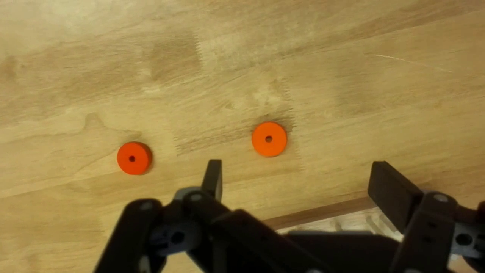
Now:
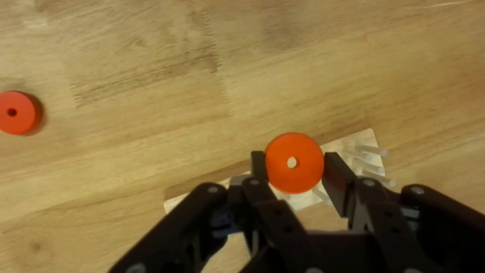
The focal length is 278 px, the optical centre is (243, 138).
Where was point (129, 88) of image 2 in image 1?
[217, 142]
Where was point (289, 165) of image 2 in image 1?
hidden
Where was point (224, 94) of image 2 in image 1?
[296, 151]
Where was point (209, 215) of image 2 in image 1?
on the gripper
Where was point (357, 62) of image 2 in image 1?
[428, 127]
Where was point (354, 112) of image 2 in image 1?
[420, 175]
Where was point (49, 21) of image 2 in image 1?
[161, 87]
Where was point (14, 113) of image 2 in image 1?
[133, 160]
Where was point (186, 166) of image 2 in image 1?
[259, 209]
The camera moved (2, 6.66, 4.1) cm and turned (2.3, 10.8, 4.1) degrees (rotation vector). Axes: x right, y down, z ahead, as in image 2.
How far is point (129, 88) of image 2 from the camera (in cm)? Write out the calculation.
Match in image 1: (217, 142)
Lens distortion: small
Without the rotation = (217, 142) rotated by (-2.3, -10.8, -4.1) degrees = (163, 157)
Parallax in y = 157 − 88 = 69 px
Pixels from centre = 157 − 138 = 19 px
Depth = (focal length × move down − pixels from centre × move ahead) / parallax = (278 × 6.66 − 19 × 4.1) / 69 = (1851.48 − 77.9) / 69 = 1773.58 / 69 = 25.7 cm
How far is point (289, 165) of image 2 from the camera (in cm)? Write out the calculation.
Match in image 1: hidden, so can't triangulate
Estimated depth ≈ 16.8 cm
